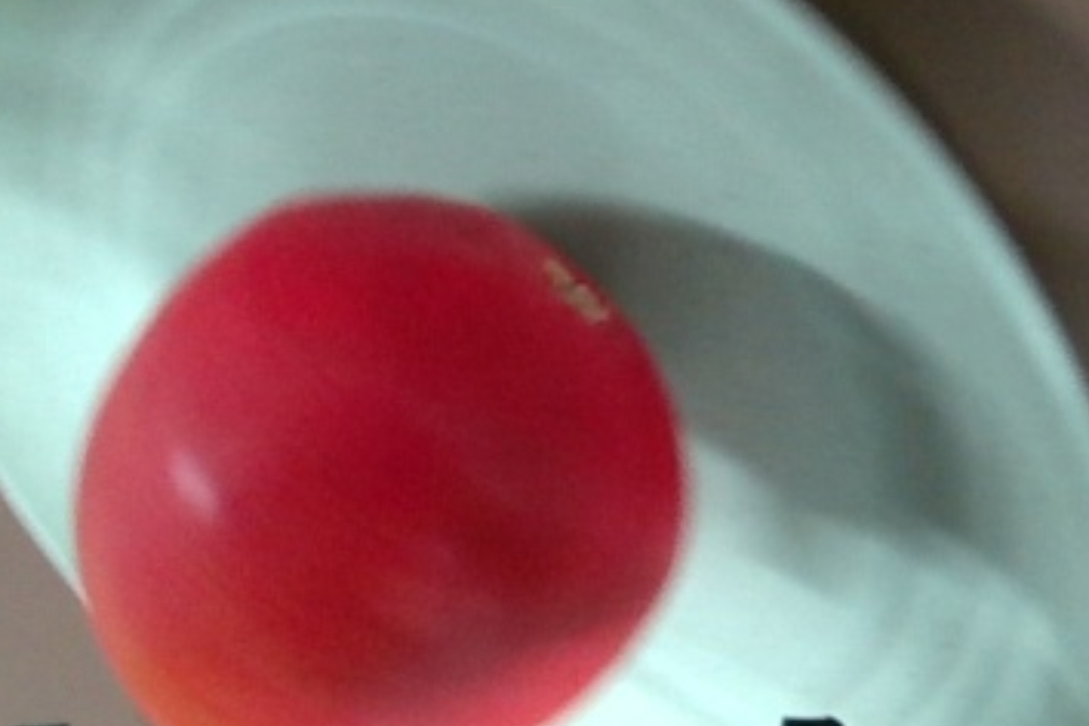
Quick one: is the fruit under 4 centimeters wide? (Y/N)
=> N
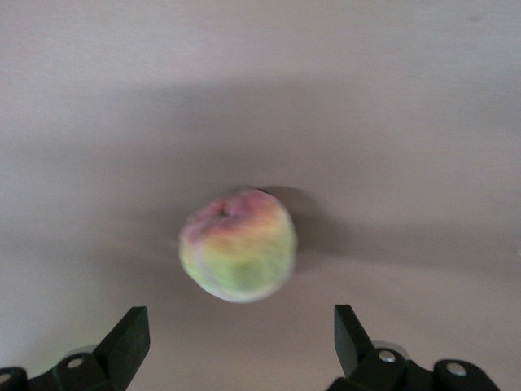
Quick one: is the peach under 20 centimeters wide? (Y/N)
=> Y
